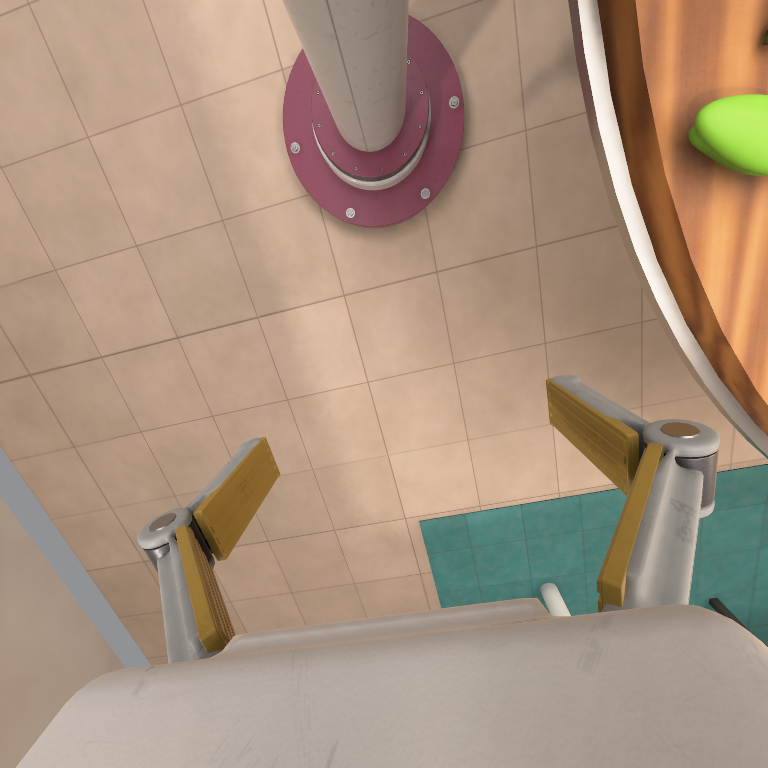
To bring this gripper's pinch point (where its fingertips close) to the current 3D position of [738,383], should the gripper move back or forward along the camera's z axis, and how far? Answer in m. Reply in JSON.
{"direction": "forward", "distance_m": 0.192}

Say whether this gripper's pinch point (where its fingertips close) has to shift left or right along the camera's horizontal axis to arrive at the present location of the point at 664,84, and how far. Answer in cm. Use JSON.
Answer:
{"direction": "right", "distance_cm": 21.9}

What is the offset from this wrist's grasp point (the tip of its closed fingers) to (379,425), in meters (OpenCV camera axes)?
(-0.026, 0.128, 1.028)

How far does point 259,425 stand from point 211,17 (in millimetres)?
1160

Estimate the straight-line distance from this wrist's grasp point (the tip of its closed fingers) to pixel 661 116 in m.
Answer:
0.35

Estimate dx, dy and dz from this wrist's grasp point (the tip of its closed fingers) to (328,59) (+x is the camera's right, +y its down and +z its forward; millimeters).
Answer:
(-88, -480, 290)

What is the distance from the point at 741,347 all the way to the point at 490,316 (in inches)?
29.32

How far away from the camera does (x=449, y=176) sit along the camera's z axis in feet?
2.94

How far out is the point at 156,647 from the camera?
1.66m

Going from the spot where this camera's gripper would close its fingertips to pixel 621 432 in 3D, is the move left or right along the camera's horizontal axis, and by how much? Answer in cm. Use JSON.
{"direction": "right", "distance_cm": 6.6}

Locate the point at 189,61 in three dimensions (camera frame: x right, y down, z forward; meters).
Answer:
(-0.519, -0.860, 0.875)

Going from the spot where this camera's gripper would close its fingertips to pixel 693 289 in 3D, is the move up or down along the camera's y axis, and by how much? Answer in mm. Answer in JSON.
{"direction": "up", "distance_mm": 118}

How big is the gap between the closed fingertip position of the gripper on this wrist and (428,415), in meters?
1.02

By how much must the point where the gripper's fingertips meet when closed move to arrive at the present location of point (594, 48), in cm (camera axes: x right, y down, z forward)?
(18.0, -32.6, 12.6)

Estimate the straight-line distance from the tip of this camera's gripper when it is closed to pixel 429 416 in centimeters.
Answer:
102.3

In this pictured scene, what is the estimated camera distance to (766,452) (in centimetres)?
41.7

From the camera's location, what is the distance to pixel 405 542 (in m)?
1.37

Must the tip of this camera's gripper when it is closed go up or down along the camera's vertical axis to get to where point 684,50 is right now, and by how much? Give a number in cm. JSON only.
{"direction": "up", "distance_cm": 28.8}

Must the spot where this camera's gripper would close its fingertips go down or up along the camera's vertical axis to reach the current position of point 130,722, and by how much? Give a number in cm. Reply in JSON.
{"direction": "down", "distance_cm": 2.1}

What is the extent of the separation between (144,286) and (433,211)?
955mm
